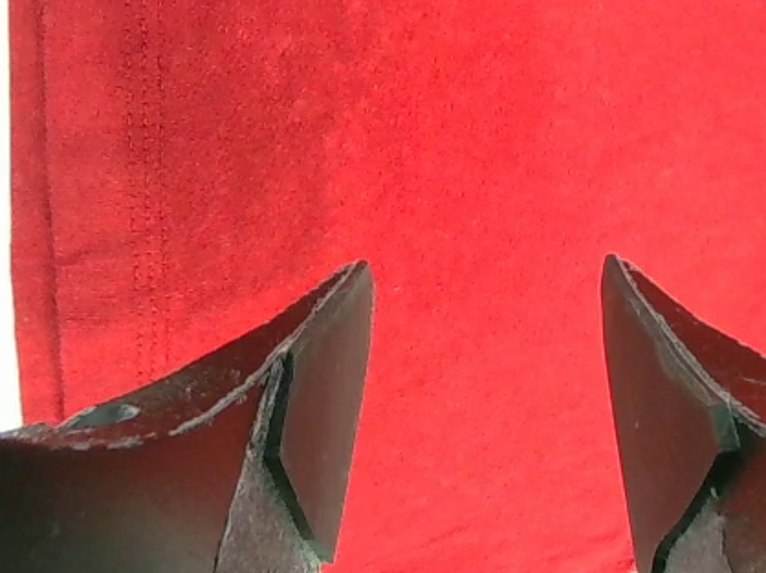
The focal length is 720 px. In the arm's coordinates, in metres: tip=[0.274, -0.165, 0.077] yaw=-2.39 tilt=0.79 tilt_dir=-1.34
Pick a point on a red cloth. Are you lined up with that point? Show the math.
Red cloth: at (477, 22)
Where the gripper would land if it went straight down: (382, 213)
Offset right in the image ≈ 0.029 m
Offset up in the image ≈ 0.054 m
Image right, in the arm's axes = (cos(yaw), sin(yaw)) = (cos(-2.39), sin(-2.39)) = (-0.731, -0.683)
Image up, in the arm's axes = (-sin(yaw), cos(yaw)) = (0.683, -0.731)
Move = offset right · image right + offset up · image up = 0.029 · (-0.731, -0.683) + 0.054 · (0.683, -0.731) = (0.016, -0.059) m
Goal = tip + move = (0.274, -0.165) + (0.016, -0.059) = (0.290, -0.224) m
Distance to move = √(0.016² + (-0.059)²) = 0.061 m
Lined up (within 0.02 m)? 0.061 ≥ 0.02, so no
